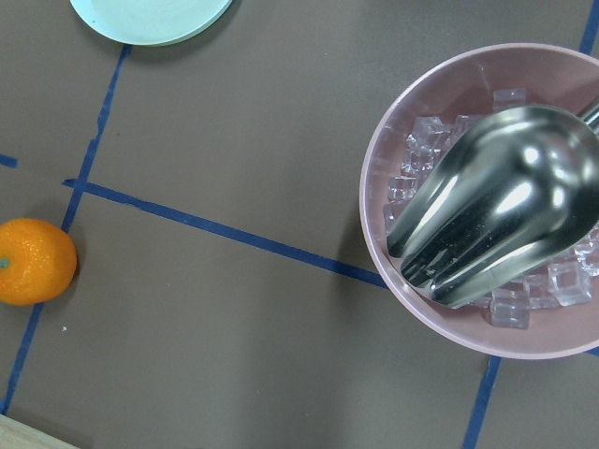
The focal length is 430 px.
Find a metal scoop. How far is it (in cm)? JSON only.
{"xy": [508, 200], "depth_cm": 28.1}
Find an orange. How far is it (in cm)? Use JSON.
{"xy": [38, 254], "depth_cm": 36.3}
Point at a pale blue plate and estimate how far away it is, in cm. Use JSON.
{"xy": [138, 22], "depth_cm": 41.4}
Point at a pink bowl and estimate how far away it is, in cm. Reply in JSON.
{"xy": [560, 77], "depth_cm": 30.7}
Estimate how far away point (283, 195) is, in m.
0.390
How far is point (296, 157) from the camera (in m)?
0.391
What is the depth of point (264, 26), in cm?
40.4
